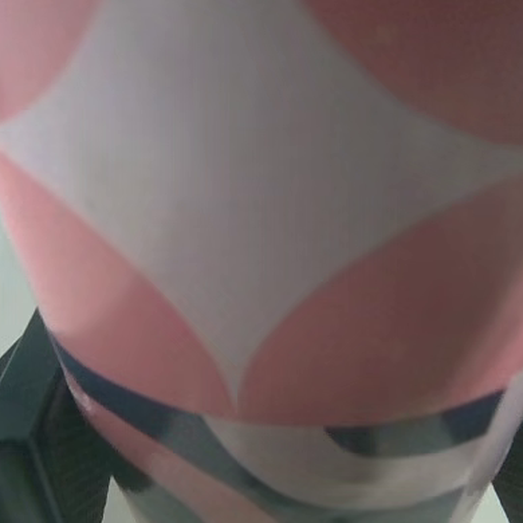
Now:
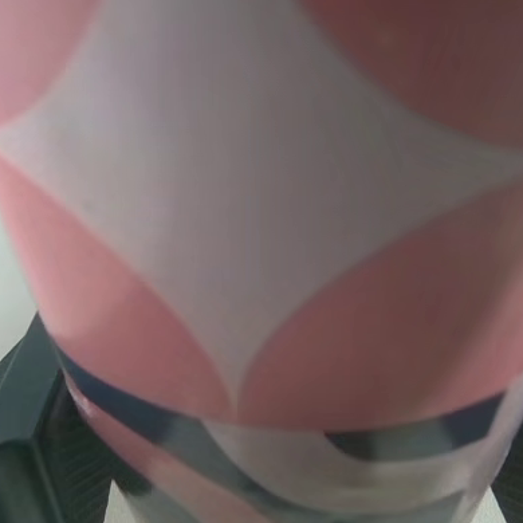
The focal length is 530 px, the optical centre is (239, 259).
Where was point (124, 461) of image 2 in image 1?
on the gripper
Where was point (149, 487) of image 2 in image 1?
on the gripper
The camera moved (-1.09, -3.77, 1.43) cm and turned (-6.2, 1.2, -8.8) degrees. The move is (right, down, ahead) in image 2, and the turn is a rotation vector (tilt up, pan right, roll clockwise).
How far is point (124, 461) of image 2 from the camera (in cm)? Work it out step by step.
Match in image 1: it moves with the camera, so can't triangulate
Estimated depth ≈ 6.2 cm
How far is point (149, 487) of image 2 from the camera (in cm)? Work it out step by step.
Match in image 1: it moves with the camera, so can't triangulate
Estimated depth ≈ 6.1 cm
